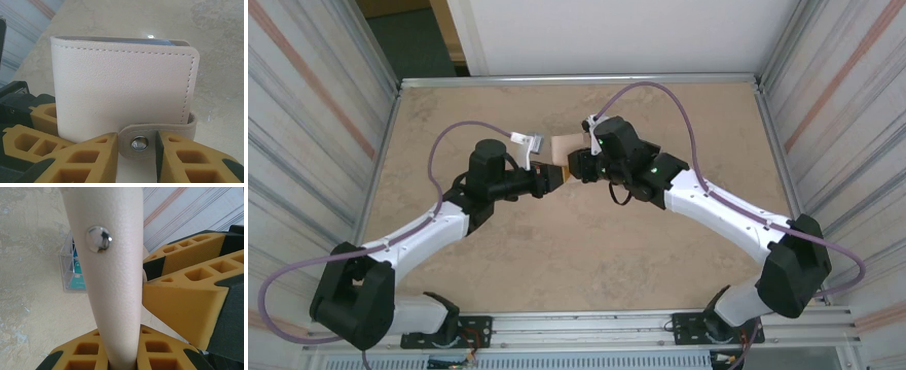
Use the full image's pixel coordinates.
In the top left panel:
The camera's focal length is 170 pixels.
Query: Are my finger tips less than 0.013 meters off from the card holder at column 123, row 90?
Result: No.
